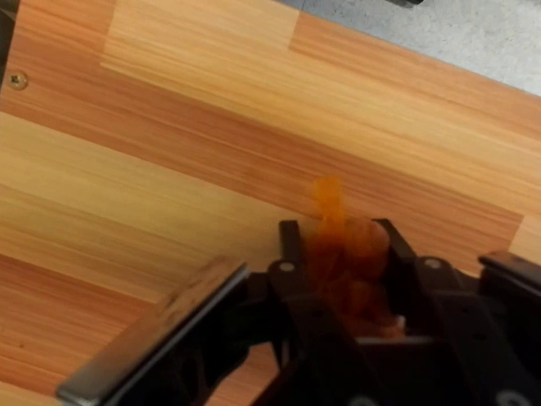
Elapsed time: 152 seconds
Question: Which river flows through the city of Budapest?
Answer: The Danube flows through Budapest.

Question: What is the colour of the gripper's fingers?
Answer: The gripper's fingers are mainly black.

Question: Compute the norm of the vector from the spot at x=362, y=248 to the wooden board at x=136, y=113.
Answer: Estimated: 10.7 centimetres.

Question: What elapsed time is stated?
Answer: 152 seconds

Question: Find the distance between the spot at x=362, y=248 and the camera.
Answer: Around 14.5 centimetres.

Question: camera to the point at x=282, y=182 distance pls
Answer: I'd estimate 17.6 centimetres.

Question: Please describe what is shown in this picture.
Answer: A mostly black gripper holds a blurry orange object above a surface with a wood-plank pattern, with a patch of grey visible at the upper right.

